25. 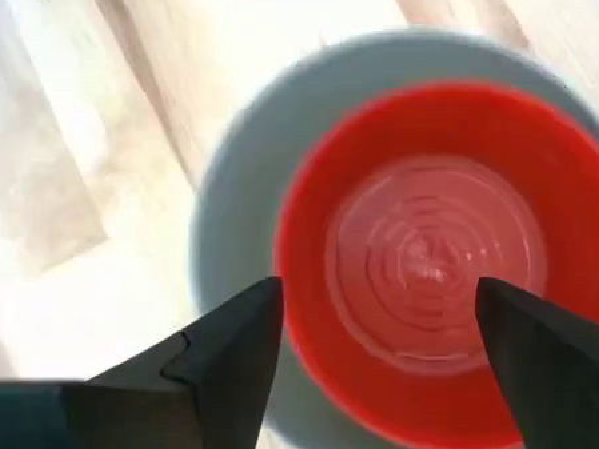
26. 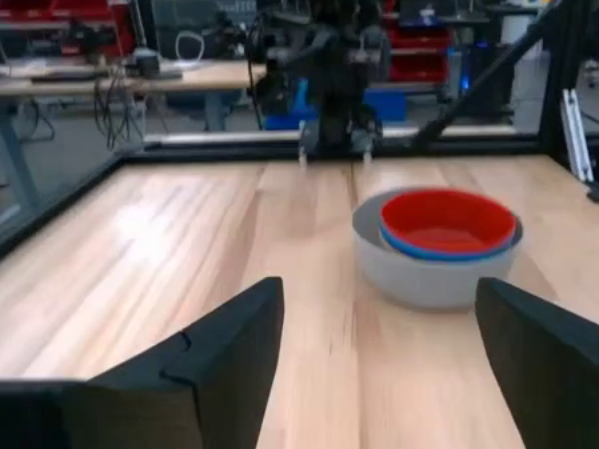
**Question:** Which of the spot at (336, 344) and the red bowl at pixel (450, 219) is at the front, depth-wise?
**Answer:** the spot at (336, 344)

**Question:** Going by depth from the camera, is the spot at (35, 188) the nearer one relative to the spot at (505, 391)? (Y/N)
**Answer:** N

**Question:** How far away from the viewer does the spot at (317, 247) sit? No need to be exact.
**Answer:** approximately 48 cm

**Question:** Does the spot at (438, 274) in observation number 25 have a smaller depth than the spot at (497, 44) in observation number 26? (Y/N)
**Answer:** Y

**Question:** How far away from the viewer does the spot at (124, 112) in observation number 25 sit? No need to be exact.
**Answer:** approximately 22 cm

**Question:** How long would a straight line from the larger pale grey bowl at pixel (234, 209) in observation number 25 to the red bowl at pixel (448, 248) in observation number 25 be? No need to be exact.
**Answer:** approximately 8 cm

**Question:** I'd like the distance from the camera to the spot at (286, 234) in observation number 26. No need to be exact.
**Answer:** approximately 52 cm

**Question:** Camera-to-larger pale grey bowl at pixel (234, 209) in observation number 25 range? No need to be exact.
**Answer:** approximately 16 cm

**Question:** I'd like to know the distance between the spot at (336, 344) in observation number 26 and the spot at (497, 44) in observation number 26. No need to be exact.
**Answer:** approximately 407 cm

